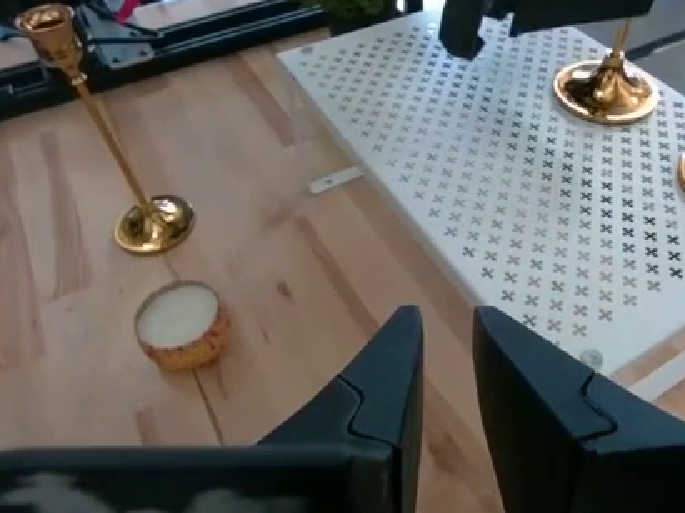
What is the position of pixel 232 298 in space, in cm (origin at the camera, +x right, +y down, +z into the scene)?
(-8.4, 3.3, 43.5)

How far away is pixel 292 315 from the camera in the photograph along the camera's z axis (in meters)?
0.419

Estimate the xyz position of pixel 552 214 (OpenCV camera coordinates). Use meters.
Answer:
(0.113, -0.023, 0.280)

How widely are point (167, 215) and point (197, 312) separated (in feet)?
0.419

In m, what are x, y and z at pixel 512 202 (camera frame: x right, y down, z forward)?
(0.093, -0.030, 0.288)

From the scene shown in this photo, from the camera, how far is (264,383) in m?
0.385

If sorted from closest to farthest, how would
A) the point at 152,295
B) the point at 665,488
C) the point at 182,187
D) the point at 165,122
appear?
1. the point at 665,488
2. the point at 152,295
3. the point at 182,187
4. the point at 165,122

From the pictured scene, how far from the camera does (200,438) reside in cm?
36.5

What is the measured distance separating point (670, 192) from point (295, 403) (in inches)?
10.57

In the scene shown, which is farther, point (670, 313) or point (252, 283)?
point (252, 283)

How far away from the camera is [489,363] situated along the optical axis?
8.9 centimetres

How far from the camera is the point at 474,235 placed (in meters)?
0.275

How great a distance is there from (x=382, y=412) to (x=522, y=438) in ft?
0.080

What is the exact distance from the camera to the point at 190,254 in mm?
470

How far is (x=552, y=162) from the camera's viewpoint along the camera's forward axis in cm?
30.5

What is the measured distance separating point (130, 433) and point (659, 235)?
1.127 feet

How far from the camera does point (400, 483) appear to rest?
0.063m

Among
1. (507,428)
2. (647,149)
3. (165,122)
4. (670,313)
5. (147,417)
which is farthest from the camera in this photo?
(165,122)

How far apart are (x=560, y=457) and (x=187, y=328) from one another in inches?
13.72

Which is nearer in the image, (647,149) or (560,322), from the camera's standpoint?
(560,322)

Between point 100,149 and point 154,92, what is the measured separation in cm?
10.0

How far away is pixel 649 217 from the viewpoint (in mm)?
271

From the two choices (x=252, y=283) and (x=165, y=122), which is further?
(x=165, y=122)
